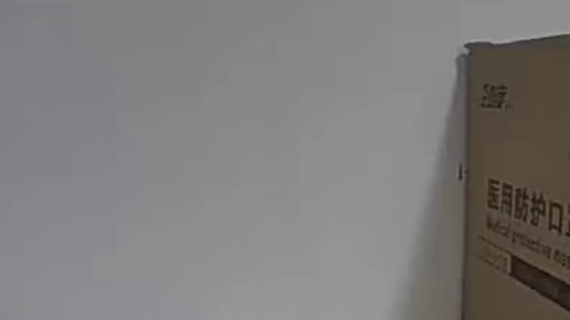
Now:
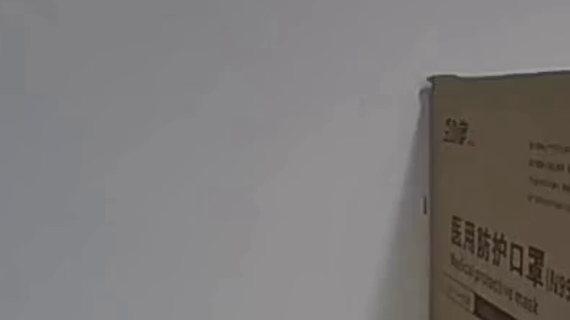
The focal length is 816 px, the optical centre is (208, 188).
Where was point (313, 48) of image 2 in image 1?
[353, 12]
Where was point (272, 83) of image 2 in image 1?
[312, 47]
